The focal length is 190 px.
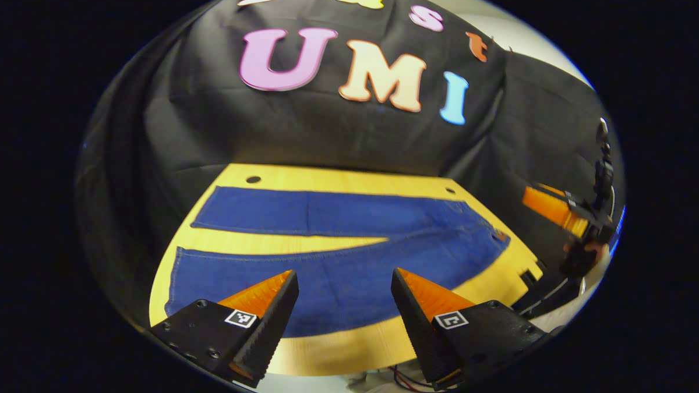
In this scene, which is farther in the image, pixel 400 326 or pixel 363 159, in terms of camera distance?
pixel 363 159

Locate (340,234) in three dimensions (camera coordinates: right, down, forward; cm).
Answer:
(-1.7, 8.3, 34.7)

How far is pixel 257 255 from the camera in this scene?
27.1 centimetres

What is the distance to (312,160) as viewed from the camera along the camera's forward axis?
606 millimetres

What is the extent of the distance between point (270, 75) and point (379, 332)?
0.682 metres

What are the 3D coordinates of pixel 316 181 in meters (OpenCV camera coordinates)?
(-0.093, -0.047, 0.517)

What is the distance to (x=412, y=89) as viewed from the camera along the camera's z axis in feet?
1.586

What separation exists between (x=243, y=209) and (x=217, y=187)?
0.148 m

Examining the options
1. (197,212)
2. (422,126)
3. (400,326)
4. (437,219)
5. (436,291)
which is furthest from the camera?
(422,126)

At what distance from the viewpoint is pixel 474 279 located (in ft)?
0.908

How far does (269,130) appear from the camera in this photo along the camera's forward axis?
50.4cm

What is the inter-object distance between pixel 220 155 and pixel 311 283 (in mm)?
542

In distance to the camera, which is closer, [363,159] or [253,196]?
[253,196]

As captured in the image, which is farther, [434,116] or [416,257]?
[434,116]

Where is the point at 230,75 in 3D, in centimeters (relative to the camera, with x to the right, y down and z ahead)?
(-34.3, -39.8, 34.5)

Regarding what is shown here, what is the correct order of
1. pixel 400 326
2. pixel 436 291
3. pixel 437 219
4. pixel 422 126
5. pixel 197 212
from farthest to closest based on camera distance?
pixel 422 126
pixel 437 219
pixel 197 212
pixel 400 326
pixel 436 291

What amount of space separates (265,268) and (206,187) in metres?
0.498

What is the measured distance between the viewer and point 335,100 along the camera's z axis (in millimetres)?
481

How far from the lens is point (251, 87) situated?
0.394m

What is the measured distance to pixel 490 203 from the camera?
2.381 ft

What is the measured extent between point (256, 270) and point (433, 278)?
0.299m

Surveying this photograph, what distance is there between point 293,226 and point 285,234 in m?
0.027

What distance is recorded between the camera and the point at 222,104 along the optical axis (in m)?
0.398
